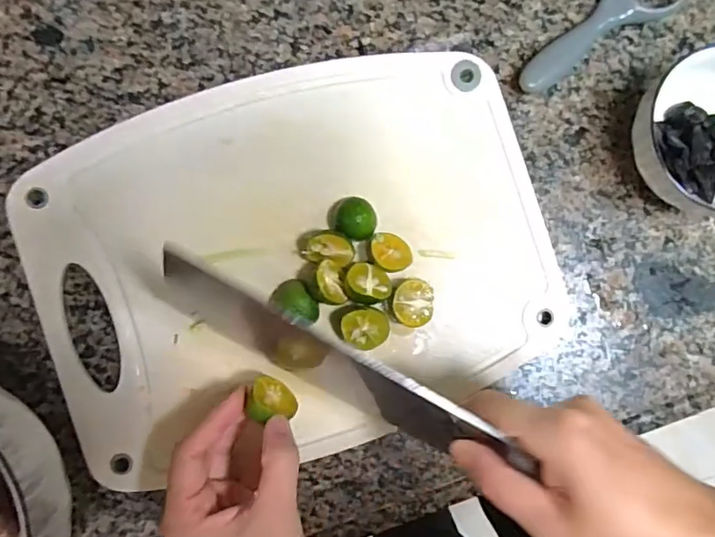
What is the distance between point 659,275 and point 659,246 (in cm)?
2.2

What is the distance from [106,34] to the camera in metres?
0.376

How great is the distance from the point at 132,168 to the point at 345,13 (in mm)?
185

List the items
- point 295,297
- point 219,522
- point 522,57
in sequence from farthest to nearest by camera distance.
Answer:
1. point 522,57
2. point 295,297
3. point 219,522

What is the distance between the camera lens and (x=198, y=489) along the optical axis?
1.012 feet

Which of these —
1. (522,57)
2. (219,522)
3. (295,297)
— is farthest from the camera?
(522,57)

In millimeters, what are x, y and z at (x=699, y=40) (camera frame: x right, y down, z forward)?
(267, -178, 397)

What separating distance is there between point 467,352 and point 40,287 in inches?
11.39

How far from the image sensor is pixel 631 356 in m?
0.384

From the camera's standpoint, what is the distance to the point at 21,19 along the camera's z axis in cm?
37.3

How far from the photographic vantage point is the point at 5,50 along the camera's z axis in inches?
14.62

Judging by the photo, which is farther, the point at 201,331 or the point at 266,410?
the point at 201,331

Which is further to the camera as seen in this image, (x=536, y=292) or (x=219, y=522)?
(x=536, y=292)

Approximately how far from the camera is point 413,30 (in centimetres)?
38.6

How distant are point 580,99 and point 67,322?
398 millimetres

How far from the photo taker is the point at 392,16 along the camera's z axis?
387 millimetres

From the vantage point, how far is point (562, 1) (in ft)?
1.290

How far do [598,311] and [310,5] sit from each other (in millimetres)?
306

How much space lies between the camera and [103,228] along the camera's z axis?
1.200 feet

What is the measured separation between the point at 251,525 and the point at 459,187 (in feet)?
0.827

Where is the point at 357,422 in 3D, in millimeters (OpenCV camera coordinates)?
(1, 105, 361)

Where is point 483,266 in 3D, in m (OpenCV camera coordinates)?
(0.091, -0.002, 0.375)

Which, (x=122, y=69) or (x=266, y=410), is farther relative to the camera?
(x=122, y=69)
